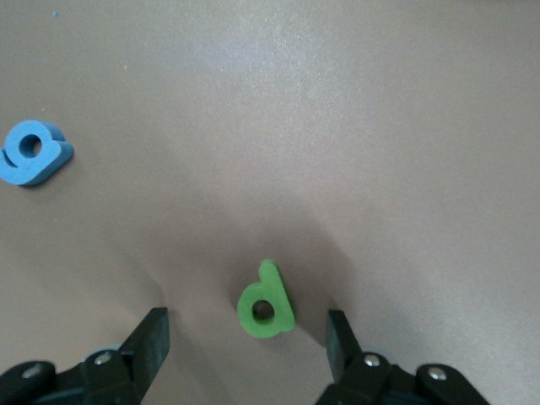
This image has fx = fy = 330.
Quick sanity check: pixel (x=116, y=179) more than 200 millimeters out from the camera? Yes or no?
no
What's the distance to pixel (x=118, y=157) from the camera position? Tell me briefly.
152 millimeters, roughly.
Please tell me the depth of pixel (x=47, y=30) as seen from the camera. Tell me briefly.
About 150 millimeters from the camera.
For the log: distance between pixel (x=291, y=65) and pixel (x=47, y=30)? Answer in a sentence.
That's roughly 115 millimeters.
